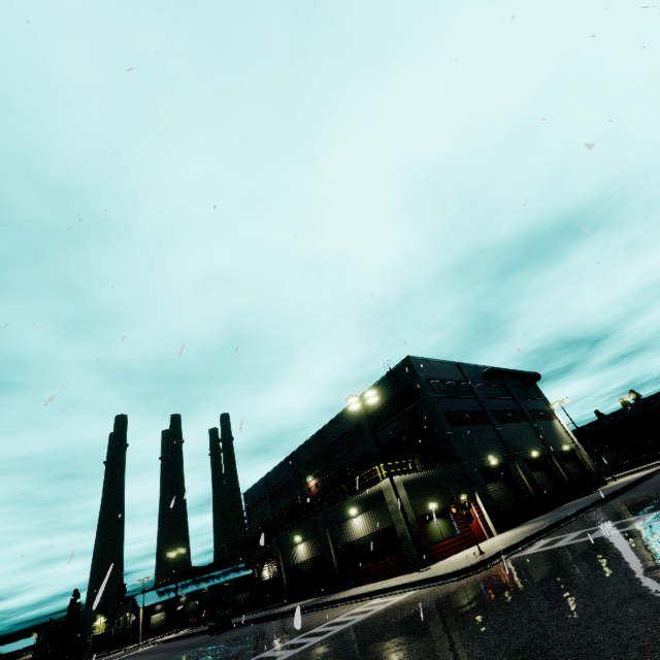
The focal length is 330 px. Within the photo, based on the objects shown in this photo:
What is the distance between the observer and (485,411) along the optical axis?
106 ft

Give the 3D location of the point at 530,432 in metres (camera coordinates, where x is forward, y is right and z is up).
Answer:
(35.16, 21.37, -10.93)

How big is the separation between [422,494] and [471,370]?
19.1 metres

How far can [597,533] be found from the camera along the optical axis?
488 inches

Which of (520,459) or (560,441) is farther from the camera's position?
(560,441)

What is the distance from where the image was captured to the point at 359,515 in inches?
886

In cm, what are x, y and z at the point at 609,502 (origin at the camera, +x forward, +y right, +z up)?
(2131, 1808, -1116)

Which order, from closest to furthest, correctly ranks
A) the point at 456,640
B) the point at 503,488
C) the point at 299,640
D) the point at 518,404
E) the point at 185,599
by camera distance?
the point at 456,640 → the point at 299,640 → the point at 503,488 → the point at 518,404 → the point at 185,599

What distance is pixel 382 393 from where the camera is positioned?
33156mm

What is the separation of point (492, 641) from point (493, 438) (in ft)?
91.1

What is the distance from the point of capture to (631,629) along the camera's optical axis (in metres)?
4.59

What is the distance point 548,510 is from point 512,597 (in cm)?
2542

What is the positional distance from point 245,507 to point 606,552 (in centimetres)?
5398

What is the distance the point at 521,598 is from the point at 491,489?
21.3 m

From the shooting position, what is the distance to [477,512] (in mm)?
23312

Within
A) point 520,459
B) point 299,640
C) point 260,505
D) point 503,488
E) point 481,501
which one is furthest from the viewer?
point 260,505

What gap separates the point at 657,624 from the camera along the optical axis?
4.48 meters

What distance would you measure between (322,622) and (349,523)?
8.95 metres

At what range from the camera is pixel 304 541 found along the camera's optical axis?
27.0 meters

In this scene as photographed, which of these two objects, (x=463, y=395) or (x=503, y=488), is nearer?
(x=503, y=488)

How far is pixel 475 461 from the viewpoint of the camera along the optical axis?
26562 millimetres

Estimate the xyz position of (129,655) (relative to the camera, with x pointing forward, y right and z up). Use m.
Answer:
(41.16, -25.02, -40.58)

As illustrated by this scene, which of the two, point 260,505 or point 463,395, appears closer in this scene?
point 463,395
